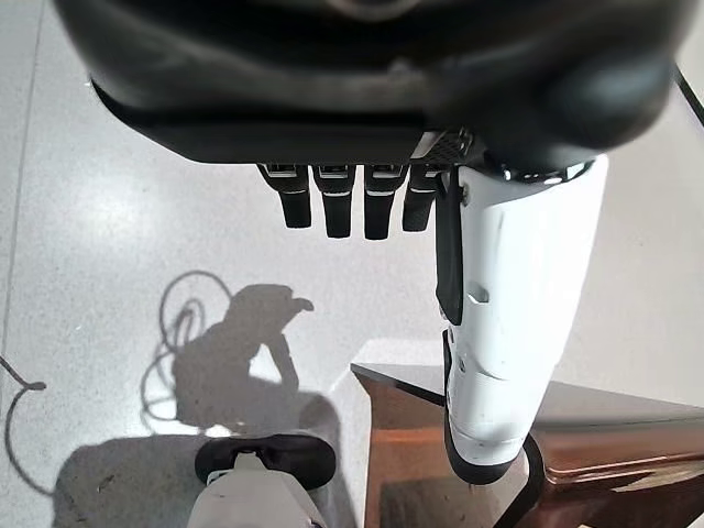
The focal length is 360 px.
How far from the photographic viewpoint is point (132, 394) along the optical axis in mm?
452

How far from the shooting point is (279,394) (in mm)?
511

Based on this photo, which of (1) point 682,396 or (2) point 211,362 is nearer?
(2) point 211,362

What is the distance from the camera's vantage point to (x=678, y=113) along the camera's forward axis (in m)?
1.290

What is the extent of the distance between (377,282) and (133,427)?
1.324 ft

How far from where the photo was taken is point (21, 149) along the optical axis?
0.501 metres

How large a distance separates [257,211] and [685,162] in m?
1.437

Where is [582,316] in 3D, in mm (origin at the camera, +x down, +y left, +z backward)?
(127, -499, -801)

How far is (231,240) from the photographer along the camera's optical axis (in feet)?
1.845

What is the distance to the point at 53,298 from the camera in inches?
17.95

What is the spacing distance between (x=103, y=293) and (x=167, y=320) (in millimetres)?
89

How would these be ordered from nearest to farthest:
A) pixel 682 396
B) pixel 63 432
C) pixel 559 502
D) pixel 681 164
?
1. pixel 559 502
2. pixel 63 432
3. pixel 682 396
4. pixel 681 164

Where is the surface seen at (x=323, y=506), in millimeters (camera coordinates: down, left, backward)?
(335, 50, -482)

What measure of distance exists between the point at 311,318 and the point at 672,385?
876 millimetres

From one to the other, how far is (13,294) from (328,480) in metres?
0.469

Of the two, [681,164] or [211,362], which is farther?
[681,164]

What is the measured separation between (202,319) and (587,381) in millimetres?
760

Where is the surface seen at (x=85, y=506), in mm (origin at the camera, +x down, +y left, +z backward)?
(280, 313, -400)

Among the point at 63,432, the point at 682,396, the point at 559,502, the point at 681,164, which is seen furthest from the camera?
the point at 681,164

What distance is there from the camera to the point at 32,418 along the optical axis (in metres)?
0.411

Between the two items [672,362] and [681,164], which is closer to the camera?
[672,362]

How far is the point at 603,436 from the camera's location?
0.244 meters

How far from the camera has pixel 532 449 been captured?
0.218 m
